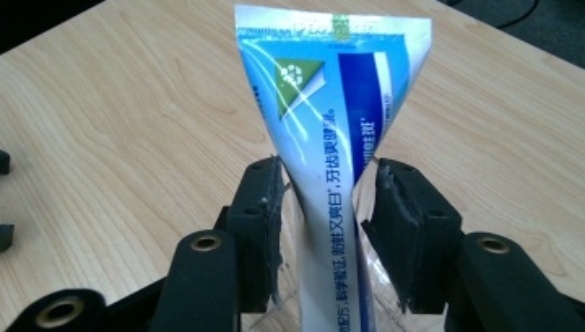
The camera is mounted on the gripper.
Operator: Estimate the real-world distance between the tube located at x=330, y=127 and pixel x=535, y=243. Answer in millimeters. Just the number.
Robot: 211
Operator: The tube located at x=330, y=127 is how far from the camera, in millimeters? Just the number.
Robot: 77
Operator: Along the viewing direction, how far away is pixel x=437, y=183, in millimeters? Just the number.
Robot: 248
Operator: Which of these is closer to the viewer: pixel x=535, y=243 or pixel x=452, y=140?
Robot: pixel x=535, y=243
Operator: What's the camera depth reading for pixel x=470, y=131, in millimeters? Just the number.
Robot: 269
